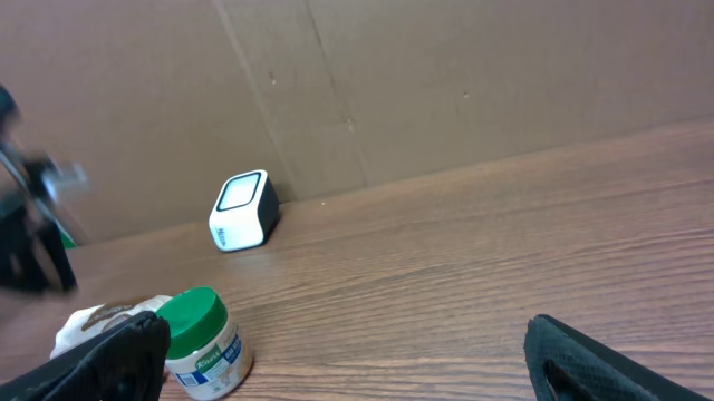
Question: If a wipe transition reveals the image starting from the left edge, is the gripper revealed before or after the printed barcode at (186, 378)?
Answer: after

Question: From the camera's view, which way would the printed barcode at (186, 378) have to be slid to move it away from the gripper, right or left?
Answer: left

